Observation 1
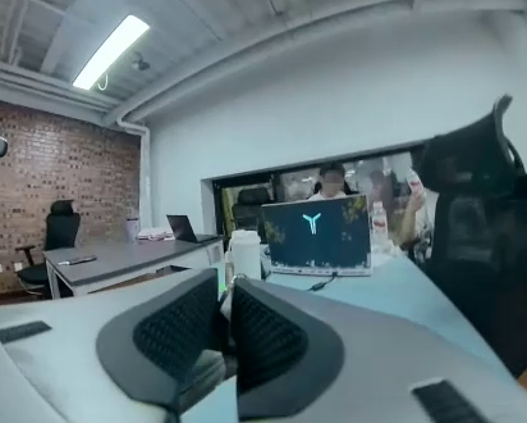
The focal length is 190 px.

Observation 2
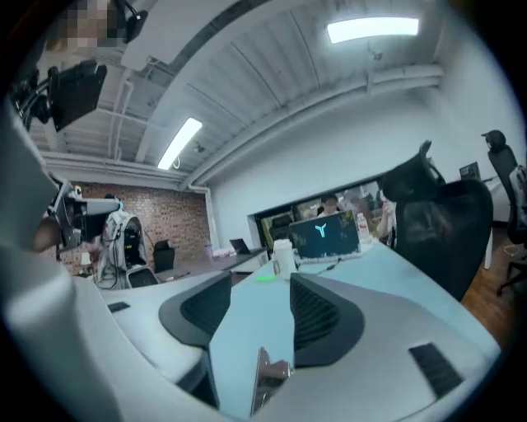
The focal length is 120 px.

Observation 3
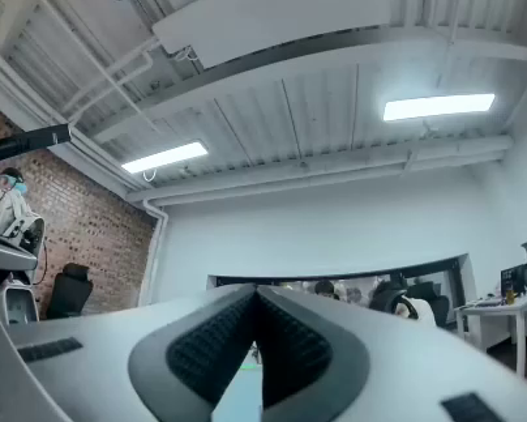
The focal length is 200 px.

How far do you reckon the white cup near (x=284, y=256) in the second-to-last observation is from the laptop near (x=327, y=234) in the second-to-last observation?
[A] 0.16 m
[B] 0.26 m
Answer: B
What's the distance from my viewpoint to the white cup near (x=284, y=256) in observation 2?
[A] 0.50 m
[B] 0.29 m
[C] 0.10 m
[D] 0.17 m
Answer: A
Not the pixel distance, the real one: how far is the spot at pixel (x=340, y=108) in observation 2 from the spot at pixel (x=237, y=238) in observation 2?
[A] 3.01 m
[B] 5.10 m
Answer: A
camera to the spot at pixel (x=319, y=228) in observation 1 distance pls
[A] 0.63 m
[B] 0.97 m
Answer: A
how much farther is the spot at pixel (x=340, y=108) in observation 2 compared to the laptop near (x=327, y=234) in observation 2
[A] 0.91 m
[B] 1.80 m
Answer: A
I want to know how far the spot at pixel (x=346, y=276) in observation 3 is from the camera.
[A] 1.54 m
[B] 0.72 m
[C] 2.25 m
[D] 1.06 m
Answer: C
